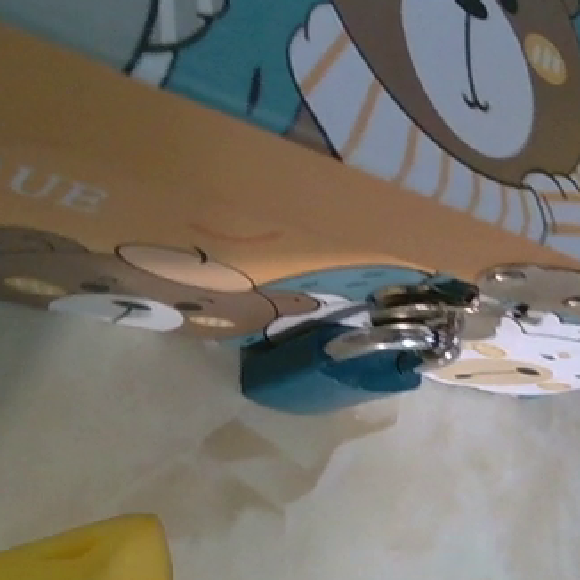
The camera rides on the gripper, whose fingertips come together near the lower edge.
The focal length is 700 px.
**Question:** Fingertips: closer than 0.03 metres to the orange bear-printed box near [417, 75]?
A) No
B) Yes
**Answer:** A

